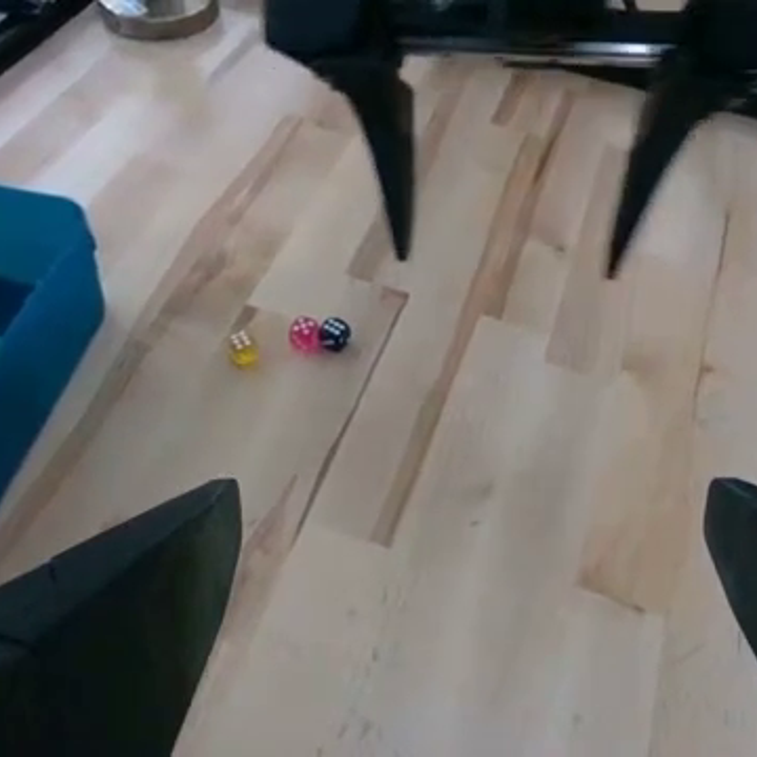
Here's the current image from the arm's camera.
For alignment with the small dark cube, is a rightward move of the end effector required? Yes or no? no
For alignment with the yellow die, is a rightward move of the end effector required? Yes or no? no
How much reach is still needed along the approach axis to get level with the yellow die? Reply in plain English. In the gripper's forward direction, the gap from the tips to the yellow die measures 26.3 centimeters.
How far ahead of the fingertips is the small dark cube, measured along the gripper's pointing direction? Reply in plain English. The remaining forward travel before the fingers are even with the small dark cube is 27.1 centimeters.
